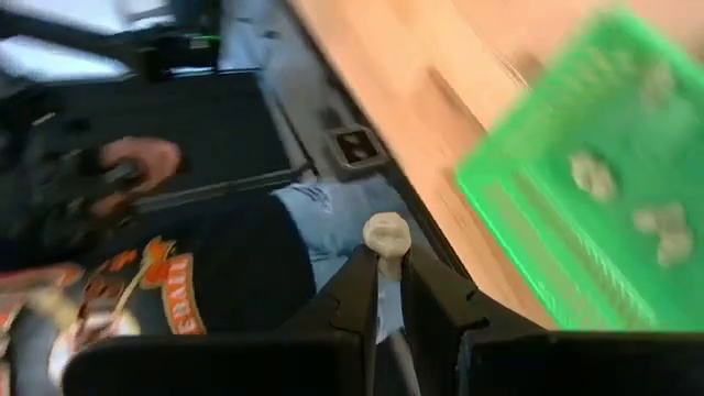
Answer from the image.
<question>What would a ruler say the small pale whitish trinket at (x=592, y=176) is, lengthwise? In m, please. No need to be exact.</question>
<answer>0.03 meters</answer>
